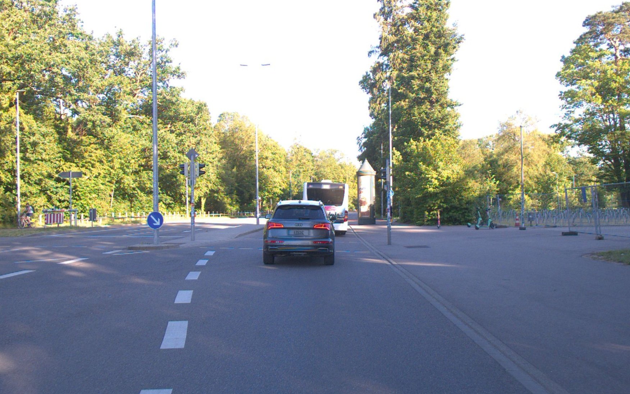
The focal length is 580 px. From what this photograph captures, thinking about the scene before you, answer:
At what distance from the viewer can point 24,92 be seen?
49607 mm

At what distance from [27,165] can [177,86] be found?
32.2 m

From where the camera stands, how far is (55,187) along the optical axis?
5522 centimetres

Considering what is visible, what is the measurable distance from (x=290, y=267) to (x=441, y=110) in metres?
52.3

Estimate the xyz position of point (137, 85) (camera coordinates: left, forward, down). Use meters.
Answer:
(20.47, 67.15, -12.26)

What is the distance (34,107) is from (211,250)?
4547cm

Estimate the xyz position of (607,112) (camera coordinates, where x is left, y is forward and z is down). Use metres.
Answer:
(-31.27, 61.65, -8.62)

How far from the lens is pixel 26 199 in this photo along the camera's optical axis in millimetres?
48478

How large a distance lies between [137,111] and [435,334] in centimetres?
7849

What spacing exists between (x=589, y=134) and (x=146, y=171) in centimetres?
4954

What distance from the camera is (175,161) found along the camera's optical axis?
7322cm

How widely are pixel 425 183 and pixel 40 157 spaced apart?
31.2 metres

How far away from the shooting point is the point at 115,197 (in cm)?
6684

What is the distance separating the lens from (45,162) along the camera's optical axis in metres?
52.2

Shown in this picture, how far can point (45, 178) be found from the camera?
50878mm

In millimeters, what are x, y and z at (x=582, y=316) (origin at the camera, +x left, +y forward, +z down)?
(-3409, 7350, 1451)

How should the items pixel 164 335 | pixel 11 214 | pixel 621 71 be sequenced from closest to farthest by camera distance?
pixel 164 335 → pixel 11 214 → pixel 621 71

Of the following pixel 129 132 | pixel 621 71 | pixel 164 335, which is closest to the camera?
pixel 164 335

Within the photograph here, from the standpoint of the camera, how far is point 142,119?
76.4 meters

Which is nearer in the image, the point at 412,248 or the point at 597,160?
the point at 412,248

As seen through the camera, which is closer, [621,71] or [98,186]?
[98,186]

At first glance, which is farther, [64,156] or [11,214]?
[64,156]

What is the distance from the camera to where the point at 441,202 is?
42.6 meters
